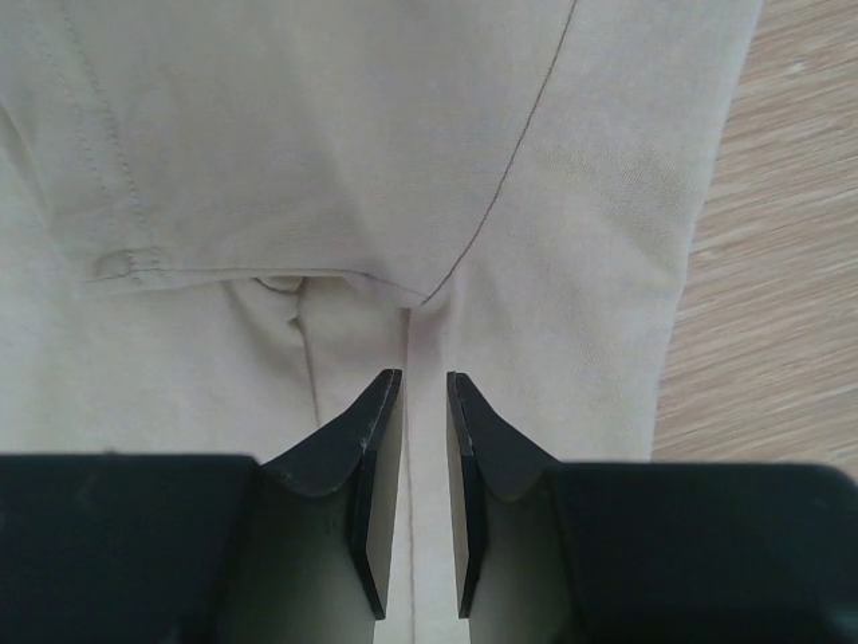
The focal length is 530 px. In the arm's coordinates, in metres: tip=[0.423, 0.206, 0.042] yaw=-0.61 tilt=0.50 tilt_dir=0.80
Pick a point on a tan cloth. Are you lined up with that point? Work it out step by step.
Tan cloth: at (492, 164)
Where the gripper would land: (416, 353)
Offset right in the picture ~ 0.021 m
Offset up in the picture ~ 0.059 m
Picture right, in the arm's axes = (cos(yaw), sin(yaw)) = (cos(-0.61), sin(-0.61)) = (0.820, -0.573)
Picture up, in the arm's axes = (-sin(yaw), cos(yaw)) = (0.573, 0.820)
Move = offset right * picture right + offset up * picture up = 0.021 * (0.820, -0.573) + 0.059 * (0.573, 0.820) = (0.051, 0.036) m
New position = tip + move = (0.423, 0.206) + (0.051, 0.036) = (0.474, 0.242) m
Distance to move = sqrt(0.051**2 + 0.036**2) = 0.062 m
Lined up (within 0.02 m)? 0.062 >= 0.02, so no
